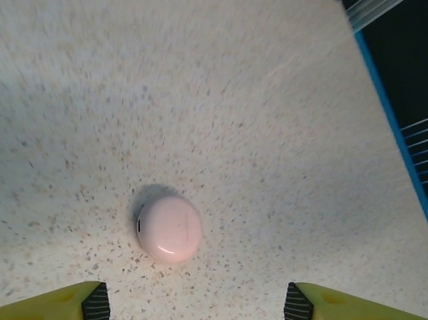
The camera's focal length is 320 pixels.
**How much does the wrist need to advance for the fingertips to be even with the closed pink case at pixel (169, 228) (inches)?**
4.4 in.

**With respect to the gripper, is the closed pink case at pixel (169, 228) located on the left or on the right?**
Left.

